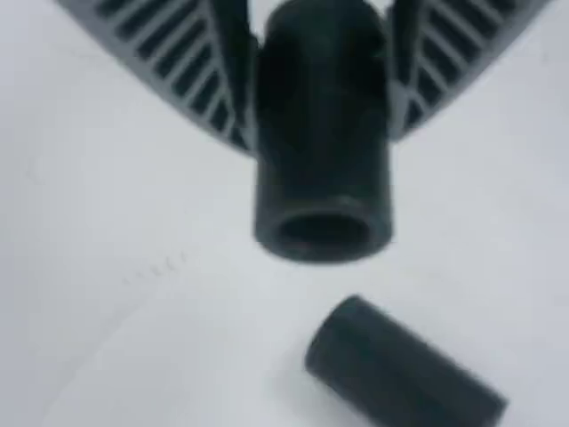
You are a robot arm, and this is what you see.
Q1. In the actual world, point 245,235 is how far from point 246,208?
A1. I get 0.013 m.

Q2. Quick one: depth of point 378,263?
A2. 0.194 m, roughly.

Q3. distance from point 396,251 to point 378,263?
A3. approx 0.010 m

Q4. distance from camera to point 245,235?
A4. Looks like 0.189 m.

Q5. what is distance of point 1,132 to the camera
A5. I'd estimate 0.169 m.

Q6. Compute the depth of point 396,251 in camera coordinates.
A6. It's about 0.192 m away.

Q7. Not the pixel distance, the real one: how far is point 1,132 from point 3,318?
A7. I get 0.096 m.

